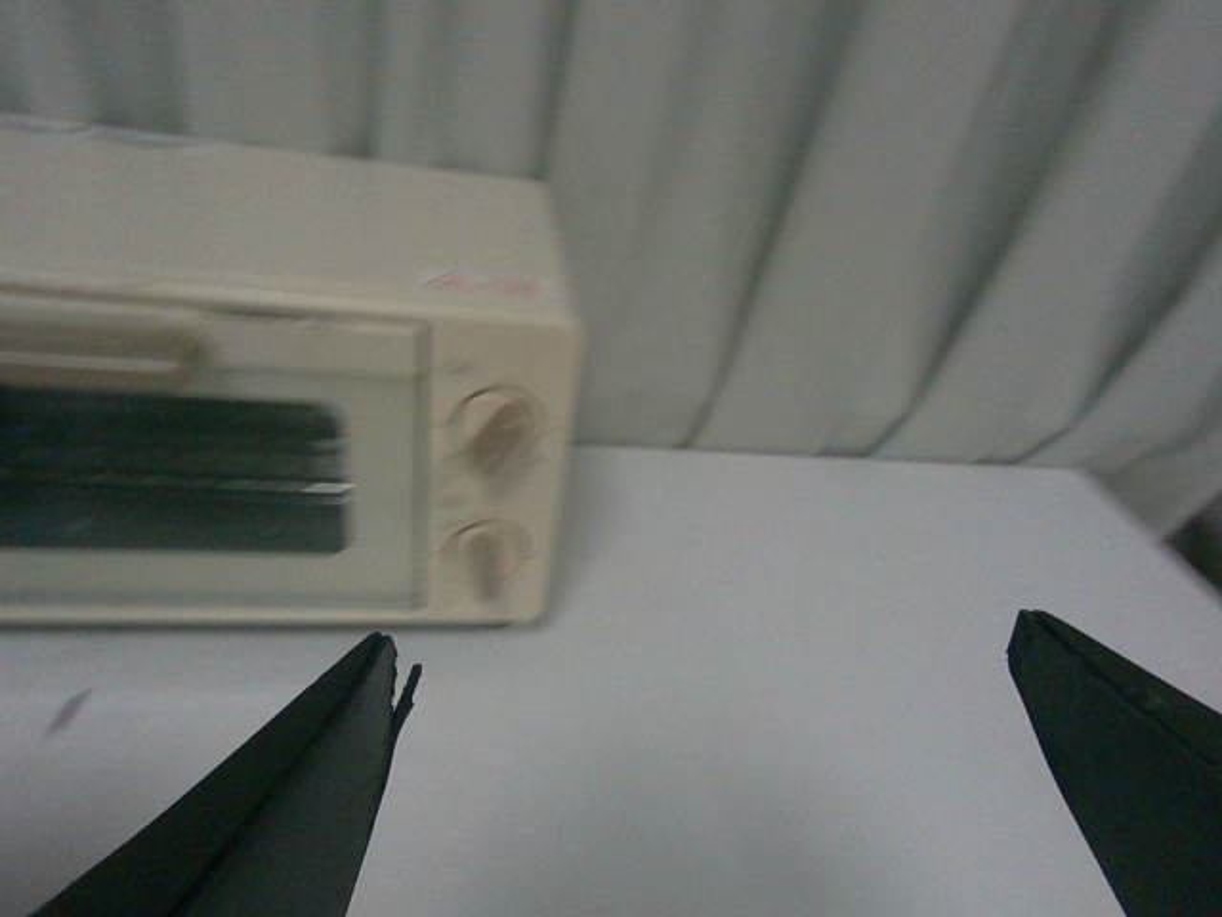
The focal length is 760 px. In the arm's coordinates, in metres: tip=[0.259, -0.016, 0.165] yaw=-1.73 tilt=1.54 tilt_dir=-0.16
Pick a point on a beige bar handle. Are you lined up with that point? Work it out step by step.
Beige bar handle: at (41, 354)
Going straight down, the gripper lands: below the image
Offset right in the image: about -0.201 m
Offset up in the image: about 0.168 m
Image right, in the arm's axes = (cos(yaw), sin(yaw)) = (cos(-1.73), sin(-1.73)) = (-0.159, -0.987)
Image up, in the arm's axes = (-sin(yaw), cos(yaw)) = (0.987, -0.159)
Move = offset right * image right + offset up * image up = -0.201 * (-0.159, -0.987) + 0.168 * (0.987, -0.159) = (0.198, 0.172) m
Goal = tip + move = (0.259, -0.016) + (0.198, 0.172) = (0.457, 0.156) m
Length of the move = sqrt(0.198^2 + 0.172^2) = 0.262 m
Lined up (within 0.02 m)? 0.262 >= 0.02, so no
